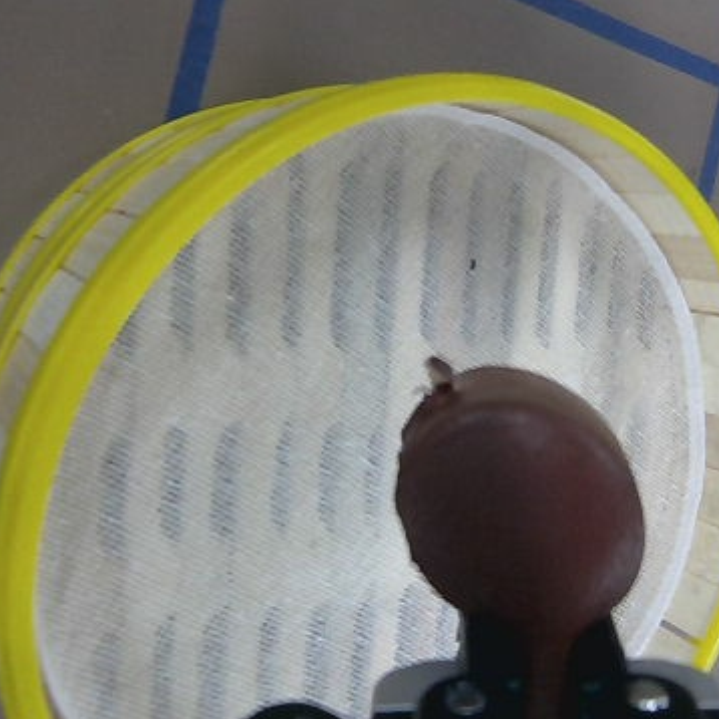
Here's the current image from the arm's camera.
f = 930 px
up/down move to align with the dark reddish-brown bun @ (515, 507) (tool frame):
up 3 centimetres
